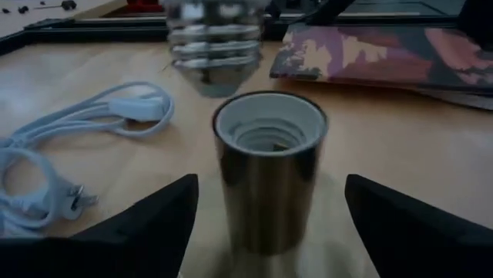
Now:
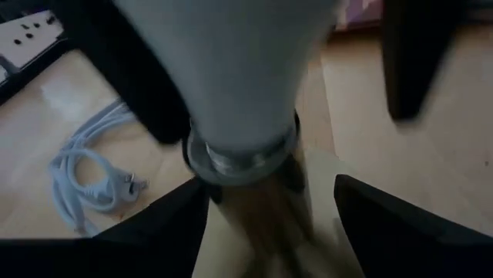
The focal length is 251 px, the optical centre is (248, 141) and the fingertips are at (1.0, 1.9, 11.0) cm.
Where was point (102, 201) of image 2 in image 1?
[31, 215]
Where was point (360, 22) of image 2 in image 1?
[341, 78]
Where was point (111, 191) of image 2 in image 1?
[48, 203]
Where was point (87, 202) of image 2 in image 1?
[11, 216]
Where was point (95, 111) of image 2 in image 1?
[50, 112]
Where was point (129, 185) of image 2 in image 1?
[72, 200]
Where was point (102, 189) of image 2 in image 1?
[36, 200]
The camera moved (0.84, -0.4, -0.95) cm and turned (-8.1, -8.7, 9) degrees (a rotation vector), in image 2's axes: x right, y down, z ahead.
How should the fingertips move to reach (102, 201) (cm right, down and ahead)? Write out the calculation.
In image 1: (31, 215)
Lens distortion: small
With the camera's turn undone = (31, 215) rotated by (8.1, 8.7, -9) degrees = (106, 198)
Shift in x = 106 - 102 = 4 px, too small to triangulate
Estimated depth ≈ 18.2 cm
Right of the camera = (x - centre x) * depth / focal length = (102 - 248) * 18.2 / 251 = -10.6 cm
Down from the camera = (y - centre y) * depth / focal length = (201 - 141) * 18.2 / 251 = 4.4 cm
From the fingertips = (right, down, depth) - fingertips = (-10.6, 4.4, 18.2) - (1.0, 1.9, 11.0) = (-11.6, 2.5, 7.2) cm
Between the fingers? no
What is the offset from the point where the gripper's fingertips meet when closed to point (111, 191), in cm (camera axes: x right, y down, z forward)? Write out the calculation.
In image 1: (48, 203)
Lens distortion: small
With the camera's turn undone = (48, 203) rotated by (8.1, 8.7, -9) degrees = (116, 186)
Shift in x = 116 - 111 = 5 px, too small to triangulate
Estimated depth ≈ 17.6 cm
Right of the camera = (x - centre x) * depth / focal length = (111 - 248) * 17.6 / 251 = -9.6 cm
Down from the camera = (y - centre y) * depth / focal length = (191 - 141) * 17.6 / 251 = 3.5 cm
From the fingertips = (right, down, depth) - fingertips = (-9.6, 3.5, 17.6) - (1.0, 1.9, 11.0) = (-10.6, 1.6, 6.6) cm
Between the fingers? no
